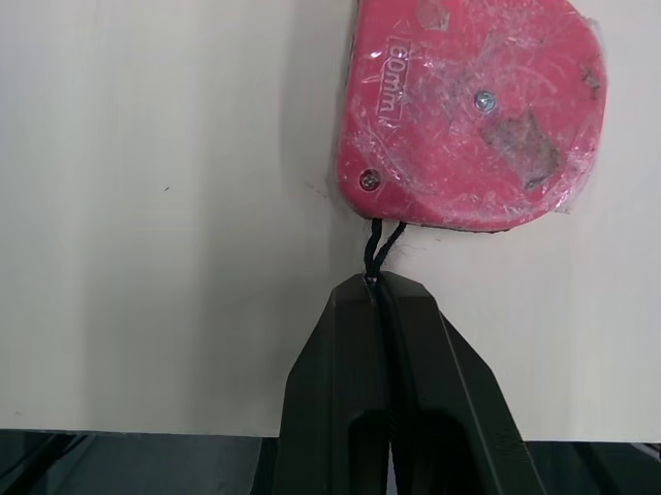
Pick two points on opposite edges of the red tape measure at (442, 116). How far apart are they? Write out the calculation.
True span ~ 5.7 cm
Endpoints: (343, 116), (603, 116)
Span in the image = 603 - 343 = 260 px
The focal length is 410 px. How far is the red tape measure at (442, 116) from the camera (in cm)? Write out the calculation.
Depth = focal length * true span / span in the image = 410 * 5.7 / 260 = 9.0 cm
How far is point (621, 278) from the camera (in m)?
0.11
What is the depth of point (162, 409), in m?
0.10
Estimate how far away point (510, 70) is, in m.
0.09
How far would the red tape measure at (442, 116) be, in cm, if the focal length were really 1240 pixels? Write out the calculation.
Depth = focal length * true span / span in the image = 1240 * 5.7 / 260 = 27.2 cm
